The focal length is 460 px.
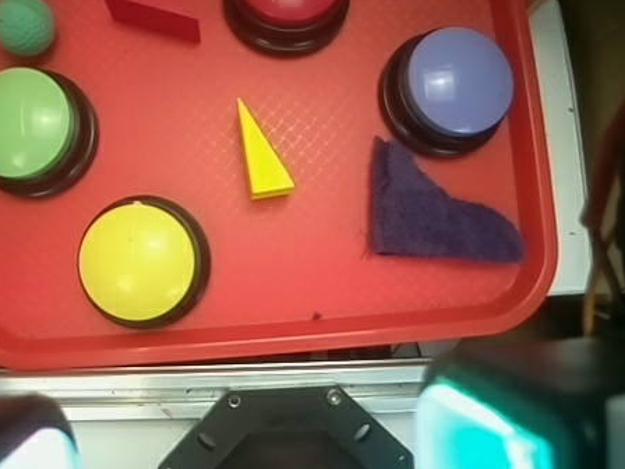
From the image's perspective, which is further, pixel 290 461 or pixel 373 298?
pixel 373 298

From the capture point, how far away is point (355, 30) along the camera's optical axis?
33.8 cm

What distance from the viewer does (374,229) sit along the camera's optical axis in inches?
12.44

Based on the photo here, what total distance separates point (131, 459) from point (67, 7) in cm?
31.4

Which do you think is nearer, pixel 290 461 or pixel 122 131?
pixel 290 461

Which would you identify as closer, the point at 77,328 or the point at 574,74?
the point at 77,328

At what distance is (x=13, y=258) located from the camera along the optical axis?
282mm

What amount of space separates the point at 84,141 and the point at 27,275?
0.098 meters

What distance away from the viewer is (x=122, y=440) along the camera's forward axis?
0.276 m

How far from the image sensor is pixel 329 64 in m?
0.332

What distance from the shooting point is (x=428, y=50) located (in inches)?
12.11

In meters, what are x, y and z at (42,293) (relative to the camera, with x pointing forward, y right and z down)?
(0.283, -0.179, 0.039)

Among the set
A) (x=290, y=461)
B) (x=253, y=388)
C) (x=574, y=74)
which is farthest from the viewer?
(x=574, y=74)

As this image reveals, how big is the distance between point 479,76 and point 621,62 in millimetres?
118

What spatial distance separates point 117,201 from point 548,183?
289 mm

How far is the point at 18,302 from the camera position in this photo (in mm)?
280

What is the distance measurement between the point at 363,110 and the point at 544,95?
5.58 inches

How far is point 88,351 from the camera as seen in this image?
0.904 ft

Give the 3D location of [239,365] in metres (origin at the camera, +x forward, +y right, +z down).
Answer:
(0.290, -0.046, 0.084)

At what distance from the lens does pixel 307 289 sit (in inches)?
12.33

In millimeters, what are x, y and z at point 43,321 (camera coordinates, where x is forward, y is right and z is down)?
(282, -178, 58)

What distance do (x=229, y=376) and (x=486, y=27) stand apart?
1.020ft

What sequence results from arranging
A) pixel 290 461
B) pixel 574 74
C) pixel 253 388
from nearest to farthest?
pixel 290 461, pixel 253 388, pixel 574 74
